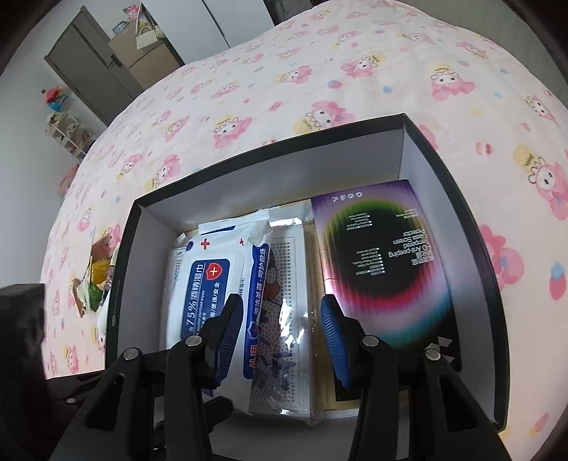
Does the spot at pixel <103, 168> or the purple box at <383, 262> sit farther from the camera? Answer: the spot at pixel <103, 168>
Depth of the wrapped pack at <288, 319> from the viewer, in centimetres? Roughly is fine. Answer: about 16 centimetres
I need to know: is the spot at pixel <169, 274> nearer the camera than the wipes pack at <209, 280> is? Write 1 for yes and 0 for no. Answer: 0
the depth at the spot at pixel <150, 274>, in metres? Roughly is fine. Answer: about 0.21 metres
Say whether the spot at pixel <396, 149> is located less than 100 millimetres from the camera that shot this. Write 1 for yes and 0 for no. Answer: 0
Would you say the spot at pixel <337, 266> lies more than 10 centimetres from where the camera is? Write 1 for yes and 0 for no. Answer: 1
